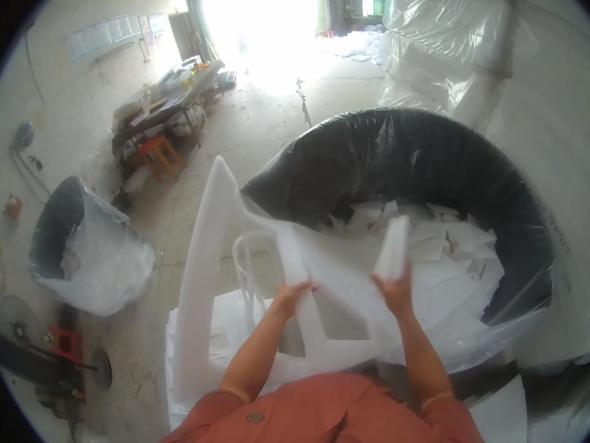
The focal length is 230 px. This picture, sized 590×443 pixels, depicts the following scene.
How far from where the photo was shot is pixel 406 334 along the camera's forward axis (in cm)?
38.8

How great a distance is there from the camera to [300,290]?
564 mm

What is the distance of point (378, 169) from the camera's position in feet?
3.228

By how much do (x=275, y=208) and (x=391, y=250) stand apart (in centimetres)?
49.7

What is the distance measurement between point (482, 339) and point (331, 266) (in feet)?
1.843

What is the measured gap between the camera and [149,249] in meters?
1.807

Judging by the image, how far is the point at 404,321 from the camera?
40.4 cm

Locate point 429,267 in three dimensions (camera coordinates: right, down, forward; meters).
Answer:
(0.511, 0.176, 0.743)

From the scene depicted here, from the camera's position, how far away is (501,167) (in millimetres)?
601

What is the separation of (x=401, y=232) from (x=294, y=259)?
305mm

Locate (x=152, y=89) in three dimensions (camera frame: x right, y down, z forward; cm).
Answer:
(-228.9, -205.2, 258.5)

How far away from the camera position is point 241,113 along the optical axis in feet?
10.207

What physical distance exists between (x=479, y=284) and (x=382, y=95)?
6.088 ft

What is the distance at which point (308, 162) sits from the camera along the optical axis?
84.6cm

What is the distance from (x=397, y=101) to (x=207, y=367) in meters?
2.151

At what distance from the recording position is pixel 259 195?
78.1 centimetres

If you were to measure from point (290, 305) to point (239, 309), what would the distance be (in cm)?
61.2

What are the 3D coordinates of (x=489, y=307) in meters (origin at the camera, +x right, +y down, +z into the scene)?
(0.817, 0.371, 0.640)
